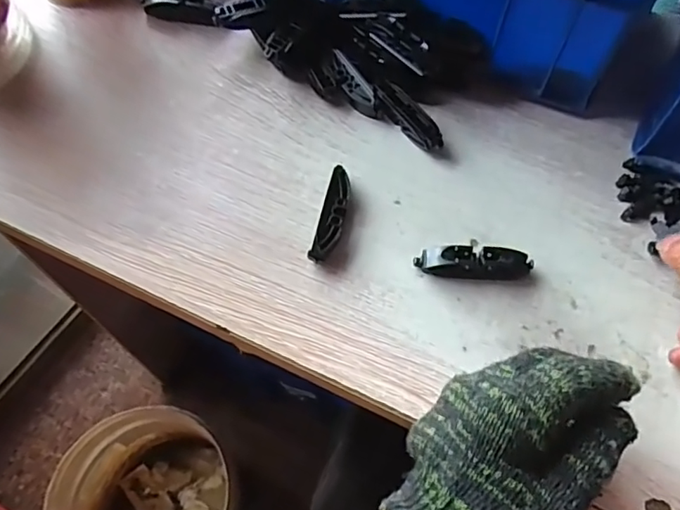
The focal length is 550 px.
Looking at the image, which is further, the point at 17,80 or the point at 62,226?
the point at 17,80

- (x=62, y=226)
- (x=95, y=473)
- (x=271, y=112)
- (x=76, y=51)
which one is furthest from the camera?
(x=95, y=473)

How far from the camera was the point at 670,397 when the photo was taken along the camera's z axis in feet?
1.149

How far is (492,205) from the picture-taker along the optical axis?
0.417 meters

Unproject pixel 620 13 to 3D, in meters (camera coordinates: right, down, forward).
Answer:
(0.198, -0.171, 0.380)

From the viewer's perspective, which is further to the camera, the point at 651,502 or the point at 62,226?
the point at 62,226

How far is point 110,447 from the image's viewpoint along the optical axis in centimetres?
88.2

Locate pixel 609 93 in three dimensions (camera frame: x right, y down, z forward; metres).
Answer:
(0.223, -0.133, 0.445)

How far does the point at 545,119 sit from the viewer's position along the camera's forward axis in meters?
0.459

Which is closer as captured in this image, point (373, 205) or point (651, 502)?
point (651, 502)

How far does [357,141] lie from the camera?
44.9 centimetres

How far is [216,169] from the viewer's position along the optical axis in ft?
1.427

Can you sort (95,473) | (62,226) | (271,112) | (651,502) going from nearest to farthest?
(651,502) < (62,226) < (271,112) < (95,473)

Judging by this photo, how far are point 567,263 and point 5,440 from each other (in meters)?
1.088

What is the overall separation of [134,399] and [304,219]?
2.817 feet

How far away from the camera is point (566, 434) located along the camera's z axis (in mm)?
273

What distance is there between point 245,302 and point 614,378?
0.763 feet

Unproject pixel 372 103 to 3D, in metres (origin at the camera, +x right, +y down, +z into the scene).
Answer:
(0.027, -0.123, 0.447)

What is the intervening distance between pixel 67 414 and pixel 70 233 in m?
0.802

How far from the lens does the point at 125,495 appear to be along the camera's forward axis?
0.976 meters

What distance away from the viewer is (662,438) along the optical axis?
1.115 ft

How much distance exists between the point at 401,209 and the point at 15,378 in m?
0.929

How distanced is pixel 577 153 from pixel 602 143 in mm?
25
